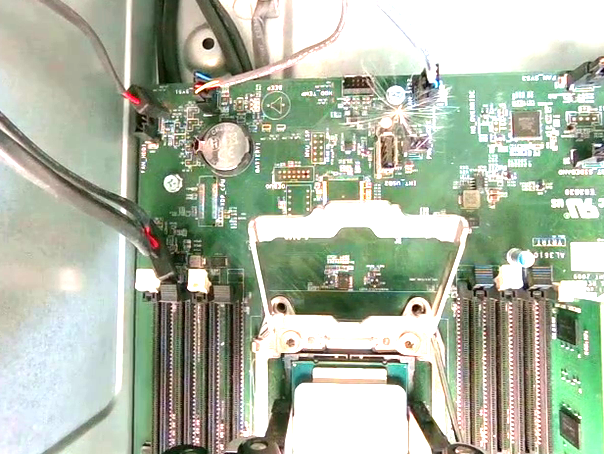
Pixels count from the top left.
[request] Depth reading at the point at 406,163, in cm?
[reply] About 15.9 centimetres.
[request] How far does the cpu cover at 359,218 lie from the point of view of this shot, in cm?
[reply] About 10.4 centimetres.
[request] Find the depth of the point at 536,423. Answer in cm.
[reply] About 14.6 centimetres.
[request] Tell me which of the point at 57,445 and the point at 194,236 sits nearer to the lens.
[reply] The point at 57,445.
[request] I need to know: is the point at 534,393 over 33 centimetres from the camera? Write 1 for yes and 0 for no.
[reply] 0
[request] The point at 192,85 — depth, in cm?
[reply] About 16.8 centimetres.
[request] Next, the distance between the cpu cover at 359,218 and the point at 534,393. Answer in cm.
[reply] About 10.8 centimetres.
